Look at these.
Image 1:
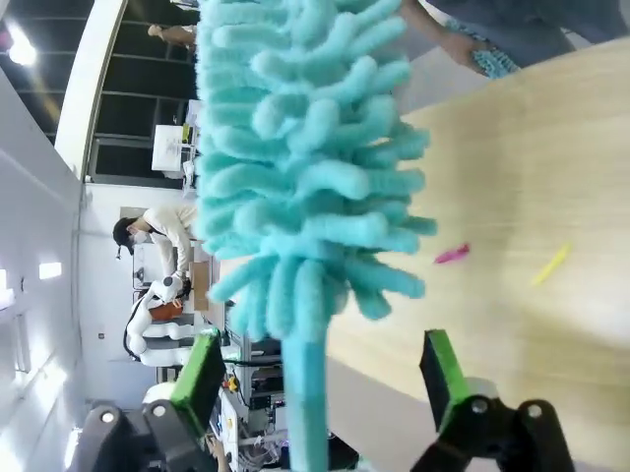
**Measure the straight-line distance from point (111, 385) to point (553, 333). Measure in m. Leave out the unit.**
6.82

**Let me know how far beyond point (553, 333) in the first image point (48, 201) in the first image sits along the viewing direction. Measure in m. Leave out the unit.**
3.08

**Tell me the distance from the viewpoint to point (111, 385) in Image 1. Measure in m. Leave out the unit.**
5.34

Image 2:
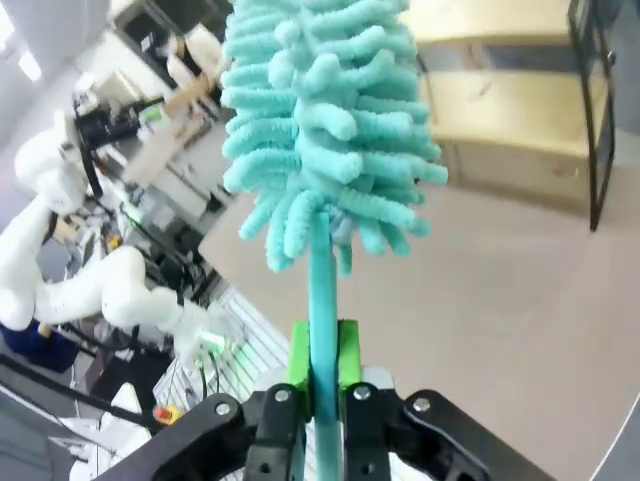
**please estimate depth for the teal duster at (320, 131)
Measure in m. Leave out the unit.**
0.10

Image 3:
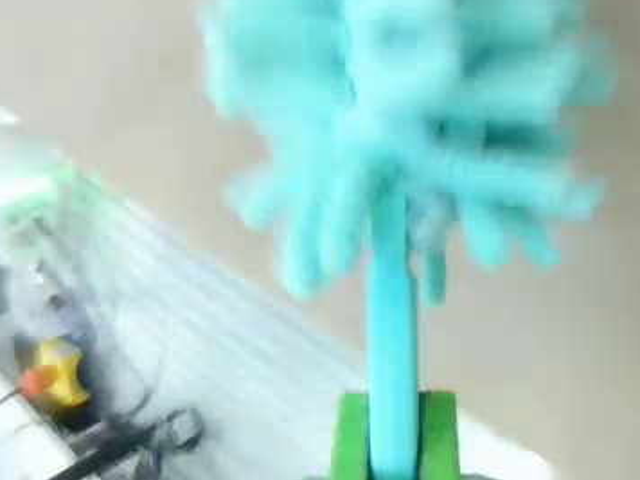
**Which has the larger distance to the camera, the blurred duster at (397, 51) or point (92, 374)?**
point (92, 374)

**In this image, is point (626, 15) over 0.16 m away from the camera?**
yes

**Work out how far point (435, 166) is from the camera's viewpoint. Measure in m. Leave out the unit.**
0.11

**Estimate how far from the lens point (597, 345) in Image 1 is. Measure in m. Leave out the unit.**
0.36

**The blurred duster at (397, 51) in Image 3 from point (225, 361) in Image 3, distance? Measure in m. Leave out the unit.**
0.63

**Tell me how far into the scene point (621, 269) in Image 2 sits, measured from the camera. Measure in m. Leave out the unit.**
0.41

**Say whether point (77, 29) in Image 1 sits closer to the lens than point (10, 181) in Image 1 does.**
no

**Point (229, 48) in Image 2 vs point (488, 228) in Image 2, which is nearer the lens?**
point (229, 48) in Image 2

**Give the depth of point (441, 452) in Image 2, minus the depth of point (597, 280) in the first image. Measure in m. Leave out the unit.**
-0.29

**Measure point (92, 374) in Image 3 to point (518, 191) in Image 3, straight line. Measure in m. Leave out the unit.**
0.89

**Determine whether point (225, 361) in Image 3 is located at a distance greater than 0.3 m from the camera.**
yes

